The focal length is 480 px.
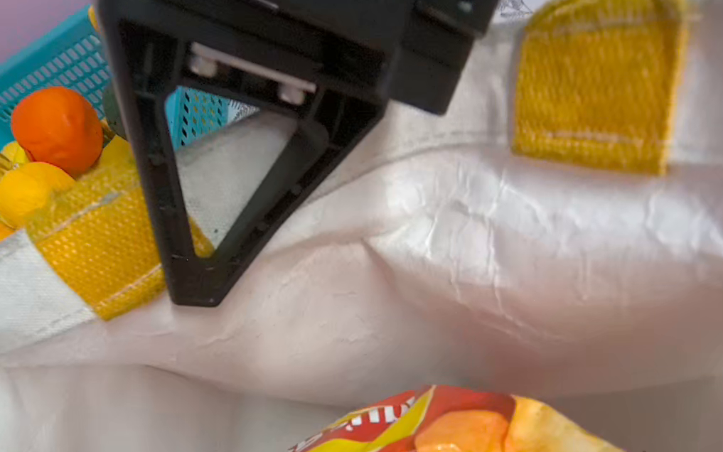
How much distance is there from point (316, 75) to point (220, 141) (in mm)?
39

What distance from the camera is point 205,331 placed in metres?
0.165

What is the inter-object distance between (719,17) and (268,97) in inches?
3.66

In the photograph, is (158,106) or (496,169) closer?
(158,106)

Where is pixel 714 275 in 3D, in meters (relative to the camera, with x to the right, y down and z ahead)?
(0.082, 0.012, 0.116)

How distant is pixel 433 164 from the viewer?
0.449 ft

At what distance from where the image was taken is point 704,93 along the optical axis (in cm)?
10.8

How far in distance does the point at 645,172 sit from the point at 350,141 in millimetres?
68

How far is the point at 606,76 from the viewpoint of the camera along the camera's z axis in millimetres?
112

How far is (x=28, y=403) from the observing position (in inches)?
6.40

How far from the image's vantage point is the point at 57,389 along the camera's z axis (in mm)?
173

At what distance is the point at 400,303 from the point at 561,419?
7.6 centimetres

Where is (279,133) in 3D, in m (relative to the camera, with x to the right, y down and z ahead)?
(-0.023, -0.022, 0.137)

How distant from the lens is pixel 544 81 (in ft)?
0.388

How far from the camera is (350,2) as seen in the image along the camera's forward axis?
0.086 metres

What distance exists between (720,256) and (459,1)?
0.262 feet

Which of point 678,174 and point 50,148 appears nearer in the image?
point 678,174

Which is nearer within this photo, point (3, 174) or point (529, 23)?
point (529, 23)

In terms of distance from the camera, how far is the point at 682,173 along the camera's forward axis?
0.116 metres

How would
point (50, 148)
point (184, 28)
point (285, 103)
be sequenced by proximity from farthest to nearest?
point (50, 148)
point (285, 103)
point (184, 28)

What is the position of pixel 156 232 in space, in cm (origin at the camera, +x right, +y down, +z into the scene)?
(-5.5, 0.2, 12.6)

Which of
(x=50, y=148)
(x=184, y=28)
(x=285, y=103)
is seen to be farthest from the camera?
(x=50, y=148)

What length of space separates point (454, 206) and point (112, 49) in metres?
0.089
